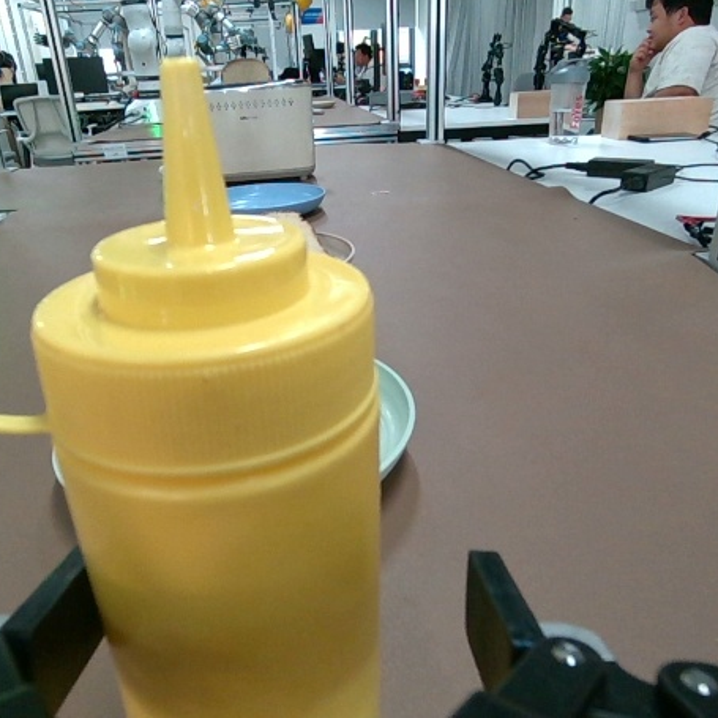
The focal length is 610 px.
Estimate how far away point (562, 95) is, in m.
1.56
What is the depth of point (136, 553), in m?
0.10
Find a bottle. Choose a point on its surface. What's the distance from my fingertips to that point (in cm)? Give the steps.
Where the fingertips would meet: pixel (293, 564), depth ≈ 16.4 cm
Bottle: pixel (209, 362), depth ≈ 8.8 cm
Forward = object depth - fingertip depth = 8.8 - 16.4 = -7.6 cm
Right of the fingertips ≈ -0.7 cm
Down from the fingertips ≈ -5.7 cm
Straight-line distance = √(forward² + right² + down²) = √((-7.6)² + (-0.7)² + (-5.7)²) = 9.5 cm
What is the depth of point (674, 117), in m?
1.57
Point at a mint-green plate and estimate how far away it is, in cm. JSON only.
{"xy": [398, 417], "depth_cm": 34.8}
